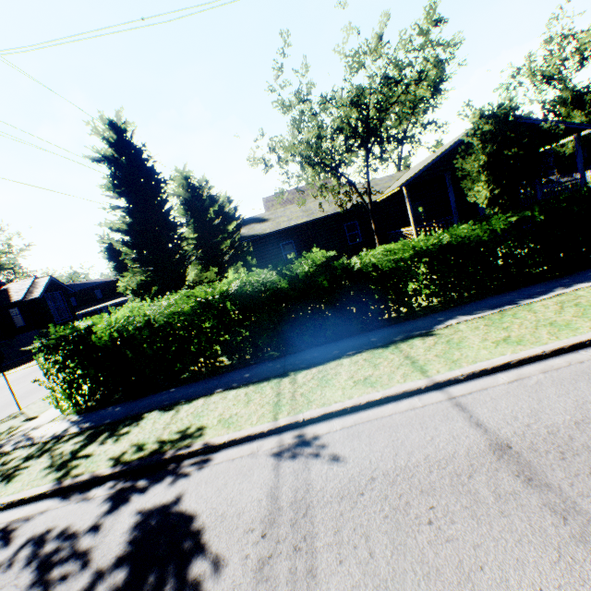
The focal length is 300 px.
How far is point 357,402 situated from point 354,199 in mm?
20101

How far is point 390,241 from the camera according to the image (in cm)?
2228

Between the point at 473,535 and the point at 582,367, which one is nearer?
the point at 473,535

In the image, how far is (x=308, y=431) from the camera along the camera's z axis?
4684 mm

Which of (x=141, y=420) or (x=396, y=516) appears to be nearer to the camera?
(x=396, y=516)

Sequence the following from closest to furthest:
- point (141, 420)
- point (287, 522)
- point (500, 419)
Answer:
1. point (287, 522)
2. point (500, 419)
3. point (141, 420)

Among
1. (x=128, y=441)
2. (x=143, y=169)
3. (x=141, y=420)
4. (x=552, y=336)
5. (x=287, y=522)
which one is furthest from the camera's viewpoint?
(x=143, y=169)

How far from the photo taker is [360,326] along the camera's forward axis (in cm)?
804

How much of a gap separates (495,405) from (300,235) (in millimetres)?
19293

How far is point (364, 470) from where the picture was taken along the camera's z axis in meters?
3.60

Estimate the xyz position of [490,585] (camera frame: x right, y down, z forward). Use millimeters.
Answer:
(1450, 2156, 2193)

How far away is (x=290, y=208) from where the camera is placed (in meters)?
25.7

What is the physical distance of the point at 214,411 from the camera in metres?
6.06

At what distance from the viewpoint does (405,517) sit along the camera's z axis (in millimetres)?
2881

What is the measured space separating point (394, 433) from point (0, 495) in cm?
697

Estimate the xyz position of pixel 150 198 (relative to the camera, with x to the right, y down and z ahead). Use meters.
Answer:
(-6.34, -4.25, 12.89)

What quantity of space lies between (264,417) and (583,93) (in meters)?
35.2

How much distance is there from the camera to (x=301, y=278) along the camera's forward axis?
7832 mm

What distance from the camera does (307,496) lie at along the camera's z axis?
3473 millimetres

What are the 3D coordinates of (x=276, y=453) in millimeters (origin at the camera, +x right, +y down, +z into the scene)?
(-281, 2349, 4383)

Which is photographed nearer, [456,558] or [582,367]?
[456,558]

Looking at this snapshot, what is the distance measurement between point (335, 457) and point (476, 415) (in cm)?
197

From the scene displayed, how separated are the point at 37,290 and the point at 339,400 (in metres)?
39.2
